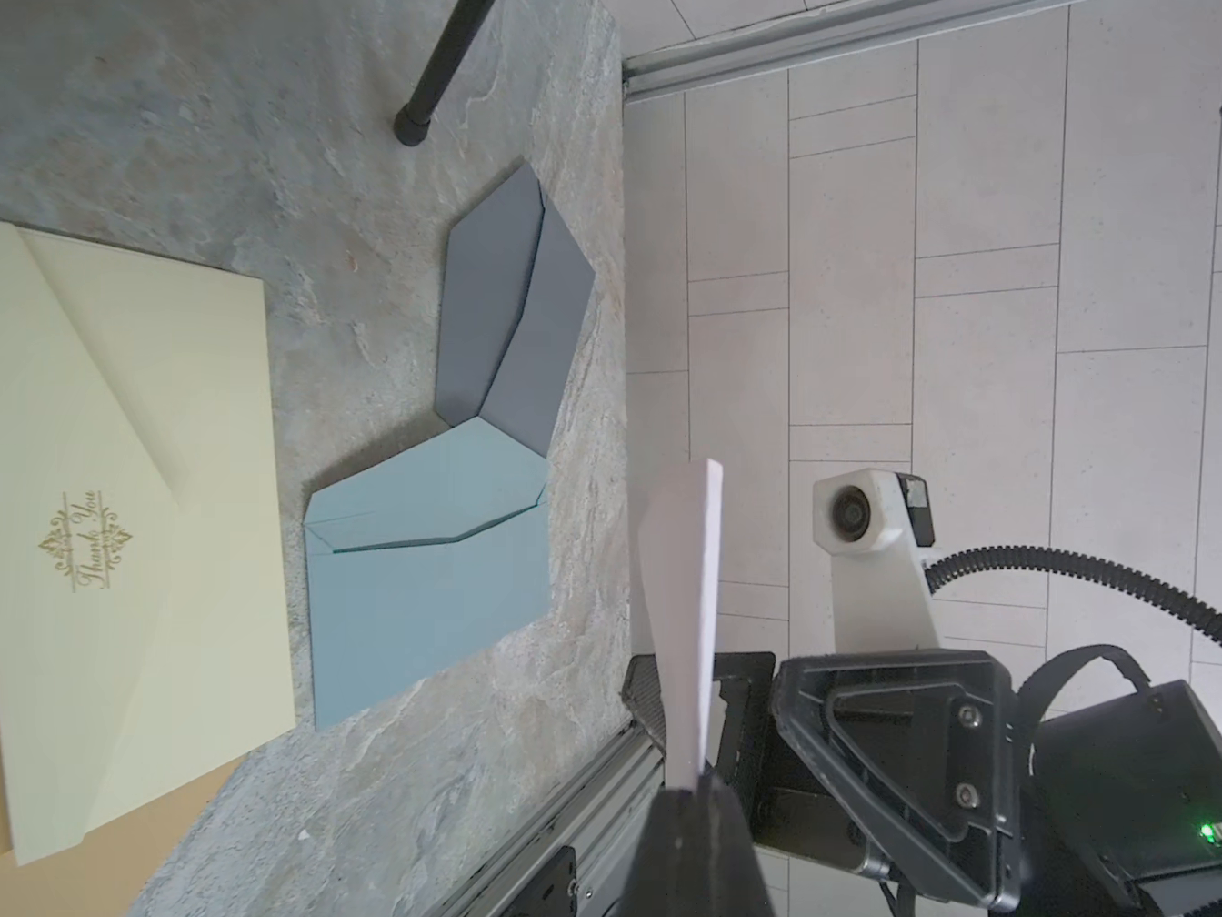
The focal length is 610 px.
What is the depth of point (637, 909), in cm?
6.8
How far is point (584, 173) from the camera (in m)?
0.580
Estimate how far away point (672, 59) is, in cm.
67.0
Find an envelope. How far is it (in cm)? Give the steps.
Pixel: (109, 347)
Edge pixels: (99, 245), (160, 796)
Size in the image = sqrt((160 - 99)^2 + (796 - 245)^2) = 554 px
Real size ≈ 22.1 cm
Distance from the camera = focal length * real size / size in the image = 610 * 22.1 / 554 = 24.3 cm
